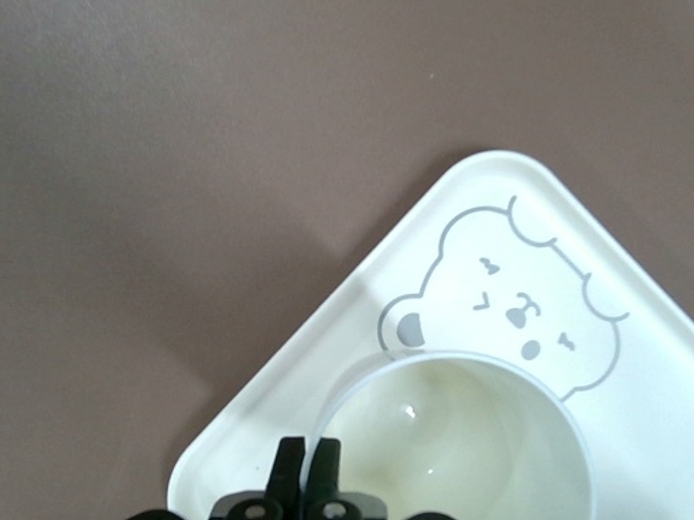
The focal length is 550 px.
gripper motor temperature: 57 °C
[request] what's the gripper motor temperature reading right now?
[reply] 57 °C
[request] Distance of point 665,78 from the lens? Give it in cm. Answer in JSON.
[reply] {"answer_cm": 25.3}
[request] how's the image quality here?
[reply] a bit soft and grainy
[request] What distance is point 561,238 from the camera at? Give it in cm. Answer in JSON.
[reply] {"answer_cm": 24.6}
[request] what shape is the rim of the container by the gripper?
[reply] round
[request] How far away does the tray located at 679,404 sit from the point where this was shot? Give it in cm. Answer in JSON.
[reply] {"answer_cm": 25.5}
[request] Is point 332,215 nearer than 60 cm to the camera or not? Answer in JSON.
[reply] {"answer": true}
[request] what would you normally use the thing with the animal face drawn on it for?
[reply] it's normally used for holding or carrying things like food and dishes.
